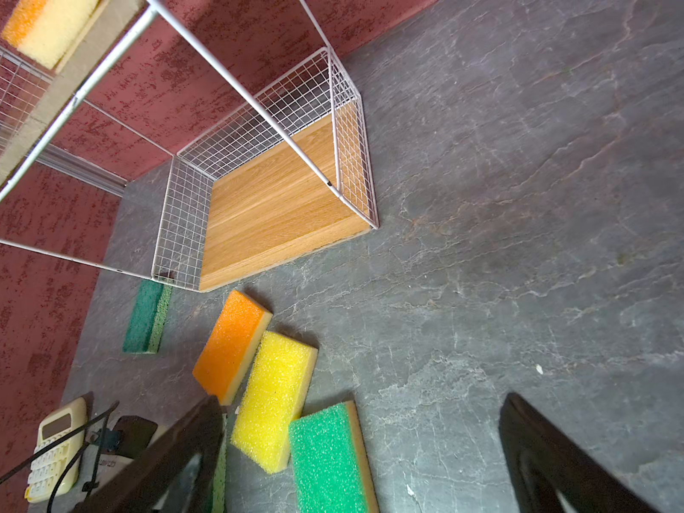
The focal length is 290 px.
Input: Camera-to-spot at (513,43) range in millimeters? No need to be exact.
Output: 298 millimeters.
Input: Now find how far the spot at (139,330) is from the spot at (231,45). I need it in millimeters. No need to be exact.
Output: About 457 millimeters.
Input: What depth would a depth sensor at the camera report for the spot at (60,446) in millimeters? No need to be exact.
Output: About 509 millimeters.
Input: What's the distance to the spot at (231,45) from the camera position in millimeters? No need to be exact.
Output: Around 465 millimeters.
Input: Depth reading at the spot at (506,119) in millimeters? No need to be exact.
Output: About 279 millimeters from the camera.
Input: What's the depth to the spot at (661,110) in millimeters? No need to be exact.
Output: Somewhere near 214 millimeters.
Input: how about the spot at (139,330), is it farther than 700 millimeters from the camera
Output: no
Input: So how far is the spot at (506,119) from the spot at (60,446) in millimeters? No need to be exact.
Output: Just about 793 millimeters.
